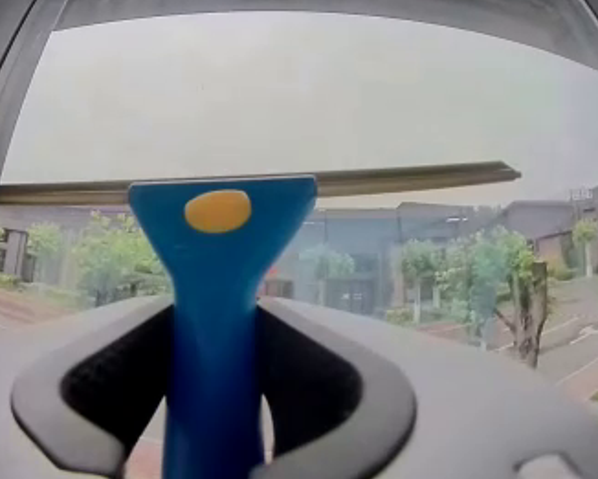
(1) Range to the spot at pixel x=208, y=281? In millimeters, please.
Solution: Roughly 100 mm.
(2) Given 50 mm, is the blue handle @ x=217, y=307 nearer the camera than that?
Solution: no
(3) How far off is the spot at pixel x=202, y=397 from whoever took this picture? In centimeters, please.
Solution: Approximately 8.6 cm.
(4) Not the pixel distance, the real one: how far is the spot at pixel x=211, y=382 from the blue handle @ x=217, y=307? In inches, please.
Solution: roughly 1.0 in
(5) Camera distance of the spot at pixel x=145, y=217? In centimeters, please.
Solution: The depth is 10.2 cm.
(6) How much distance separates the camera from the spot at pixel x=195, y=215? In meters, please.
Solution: Its depth is about 0.105 m.
